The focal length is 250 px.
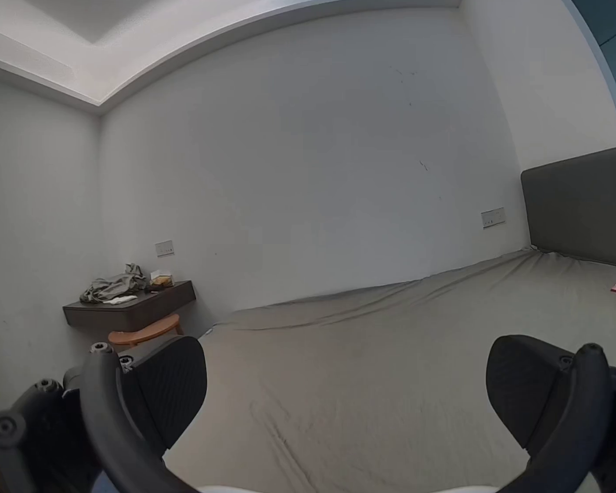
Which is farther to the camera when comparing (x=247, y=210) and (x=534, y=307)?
(x=247, y=210)

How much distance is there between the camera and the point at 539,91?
73.6cm

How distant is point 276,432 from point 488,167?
1.652 m

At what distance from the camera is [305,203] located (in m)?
1.432

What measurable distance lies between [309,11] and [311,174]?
1172 millimetres

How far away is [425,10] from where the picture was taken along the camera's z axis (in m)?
1.090

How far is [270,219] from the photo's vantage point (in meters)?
1.483

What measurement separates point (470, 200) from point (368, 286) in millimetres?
808

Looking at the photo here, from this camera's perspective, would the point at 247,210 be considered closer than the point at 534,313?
No

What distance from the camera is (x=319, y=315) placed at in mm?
1217

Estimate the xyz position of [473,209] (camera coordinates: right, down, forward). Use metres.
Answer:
(0.981, -0.205, 1.251)

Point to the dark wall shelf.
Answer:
[131, 310]

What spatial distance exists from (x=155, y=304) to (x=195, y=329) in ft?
1.677

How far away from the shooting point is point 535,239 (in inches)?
42.94

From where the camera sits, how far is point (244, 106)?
56.08 inches

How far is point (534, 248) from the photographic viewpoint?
1.115m

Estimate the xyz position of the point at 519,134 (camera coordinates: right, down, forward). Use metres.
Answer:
(1.296, -0.674, 1.044)
